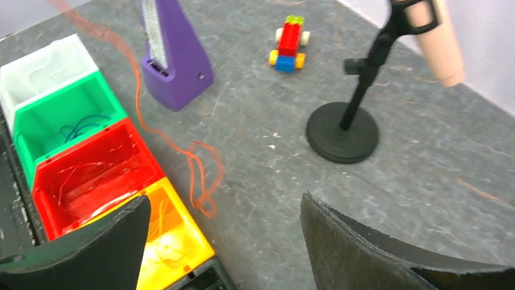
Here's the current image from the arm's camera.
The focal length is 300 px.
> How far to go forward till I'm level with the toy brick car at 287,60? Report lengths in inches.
15.3 in ahead.
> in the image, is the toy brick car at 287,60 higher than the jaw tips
Yes.
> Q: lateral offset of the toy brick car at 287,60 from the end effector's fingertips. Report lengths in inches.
Around 4.1 in to the right.
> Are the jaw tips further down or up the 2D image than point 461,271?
The jaw tips are further up in the 2D image.
